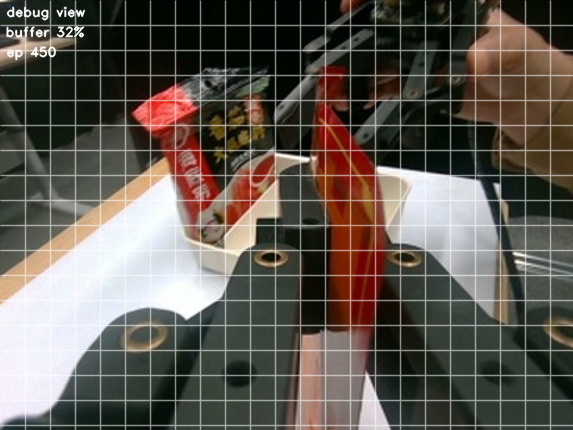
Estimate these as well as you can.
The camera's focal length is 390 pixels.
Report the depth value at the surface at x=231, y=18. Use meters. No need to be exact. About 1.2 meters from the camera.
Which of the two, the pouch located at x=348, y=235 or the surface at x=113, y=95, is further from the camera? The surface at x=113, y=95 is the more distant one.
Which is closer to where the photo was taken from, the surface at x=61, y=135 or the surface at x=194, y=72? Pretty sure it's the surface at x=194, y=72.
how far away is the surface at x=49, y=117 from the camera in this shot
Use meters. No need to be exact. About 2.2 meters from the camera.
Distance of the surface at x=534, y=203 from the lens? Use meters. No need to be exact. Looks like 1.4 meters.
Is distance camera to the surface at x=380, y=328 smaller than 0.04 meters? No
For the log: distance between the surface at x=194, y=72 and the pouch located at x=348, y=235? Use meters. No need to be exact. Looks like 1.5 meters.
